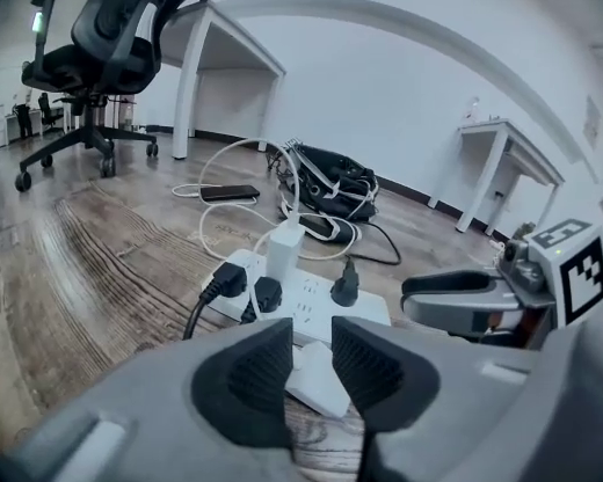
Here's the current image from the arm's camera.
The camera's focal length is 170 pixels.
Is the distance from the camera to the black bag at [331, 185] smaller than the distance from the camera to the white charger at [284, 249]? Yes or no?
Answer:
No
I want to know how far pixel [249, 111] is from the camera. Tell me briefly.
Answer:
The distance from the camera to pixel [249, 111] is 1.40 m.
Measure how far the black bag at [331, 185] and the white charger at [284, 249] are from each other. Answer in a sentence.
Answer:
The 3D distance between the black bag at [331, 185] and the white charger at [284, 249] comes to 0.36 m.
